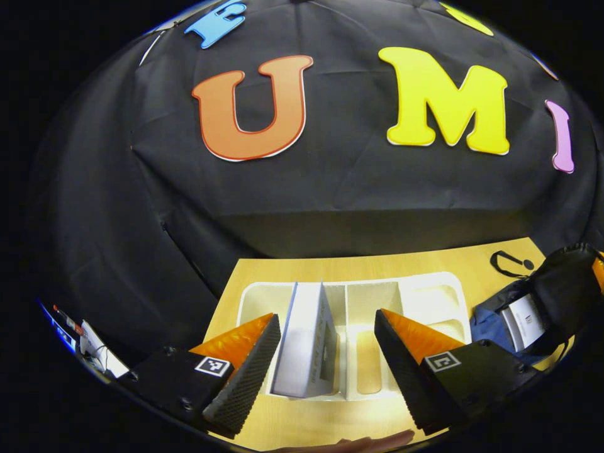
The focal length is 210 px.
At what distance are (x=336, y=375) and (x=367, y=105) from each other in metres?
0.608

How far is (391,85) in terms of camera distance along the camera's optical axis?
287 mm

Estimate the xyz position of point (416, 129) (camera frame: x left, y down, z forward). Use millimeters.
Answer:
(-237, -242, 330)

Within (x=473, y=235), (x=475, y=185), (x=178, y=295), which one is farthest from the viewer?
(x=178, y=295)

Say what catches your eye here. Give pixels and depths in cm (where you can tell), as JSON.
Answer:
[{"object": "white book", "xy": [522, 321]}, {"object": "wooden table", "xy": [369, 265], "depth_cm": 50.2}, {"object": "dark schoolbag", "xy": [564, 289]}, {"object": "white bookshelf", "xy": [431, 296], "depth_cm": 22.8}]

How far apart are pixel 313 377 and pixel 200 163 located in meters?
0.524

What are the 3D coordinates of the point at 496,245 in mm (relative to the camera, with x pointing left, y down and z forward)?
(-648, 70, 425)

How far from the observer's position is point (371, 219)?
467 mm

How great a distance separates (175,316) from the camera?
0.580 metres

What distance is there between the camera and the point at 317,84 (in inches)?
12.58

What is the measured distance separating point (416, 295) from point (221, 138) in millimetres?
524

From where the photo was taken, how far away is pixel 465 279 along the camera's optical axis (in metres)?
0.378

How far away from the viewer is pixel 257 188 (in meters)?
0.469

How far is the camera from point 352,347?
0.310 m

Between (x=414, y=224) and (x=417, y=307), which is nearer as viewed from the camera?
(x=417, y=307)

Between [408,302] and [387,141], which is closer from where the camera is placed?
[408,302]

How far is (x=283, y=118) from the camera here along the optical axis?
372 millimetres

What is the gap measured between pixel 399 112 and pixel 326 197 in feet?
0.926
